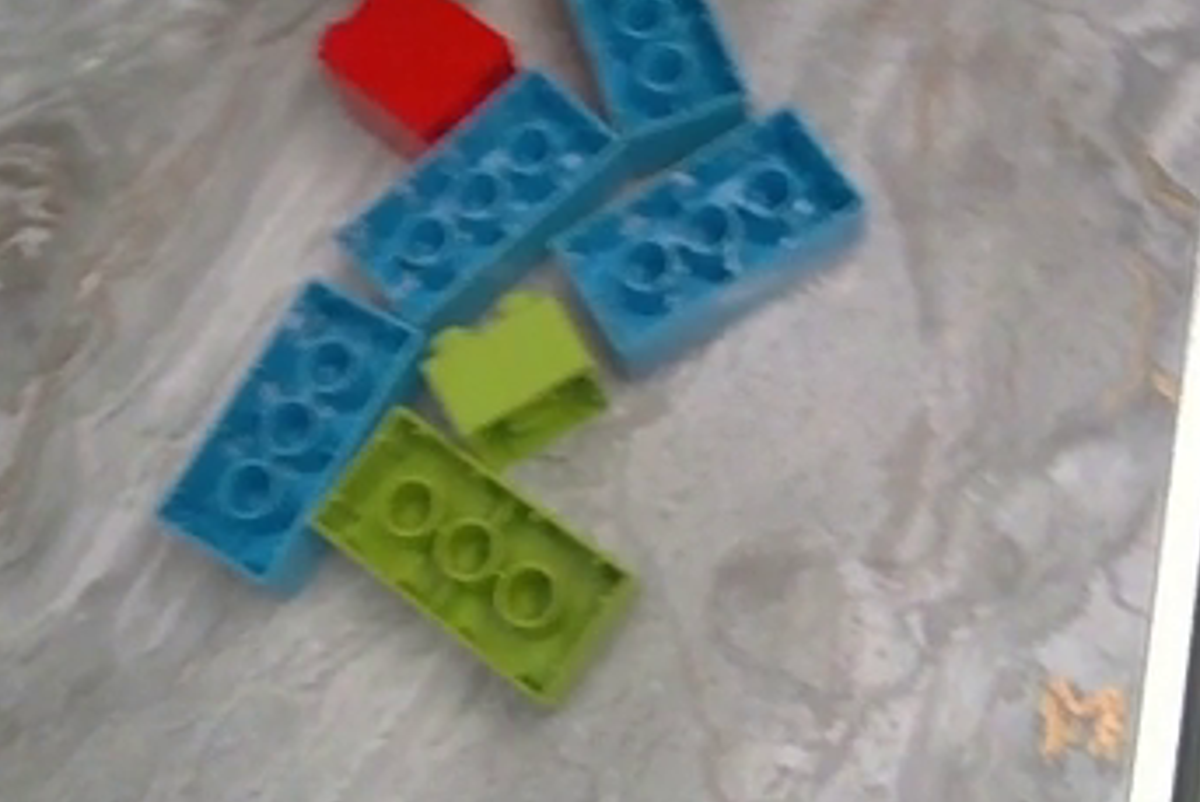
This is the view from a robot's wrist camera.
Prompt: Is the blue brick at (337, 362) narrow enough for a 1.4 centimeters grip?
Response: No.

Prompt: In the camera's frame, what displacement brings the blue brick at (337, 362) to where the small lime-green plastic brick at (421, 516) is? Give left/right, up/down and forward/back.
Response: Right 2.0 centimeters, then down 3.2 centimeters, then back 1.5 centimeters.

